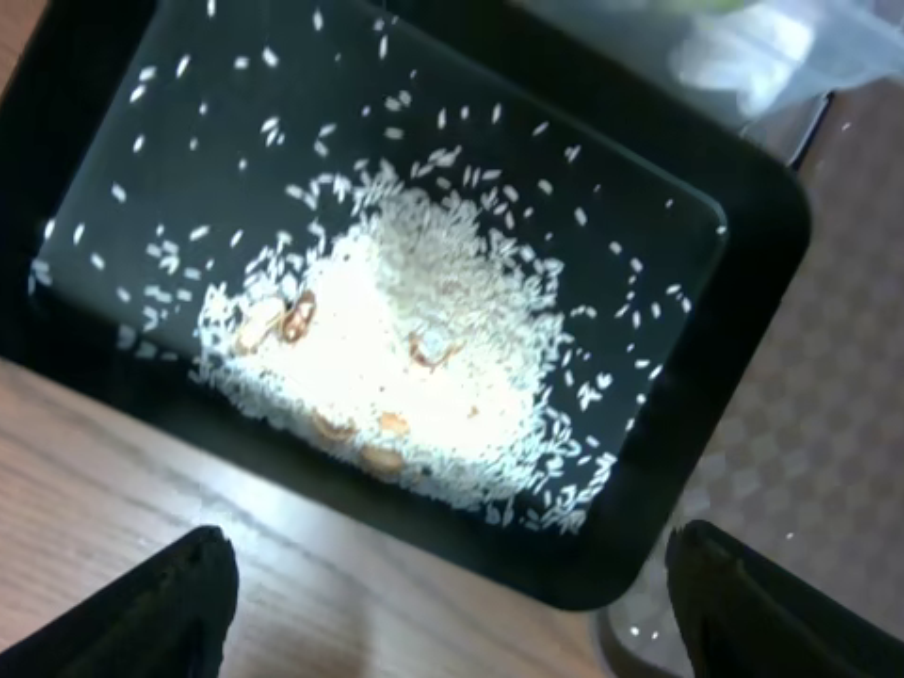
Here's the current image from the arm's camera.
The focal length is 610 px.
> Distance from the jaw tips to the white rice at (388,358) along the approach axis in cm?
roughly 14.9 centimeters
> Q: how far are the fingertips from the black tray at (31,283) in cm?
roughly 21.9 centimeters
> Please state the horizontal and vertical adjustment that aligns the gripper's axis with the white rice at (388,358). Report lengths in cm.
left 2.3 centimeters and down 4.4 centimeters
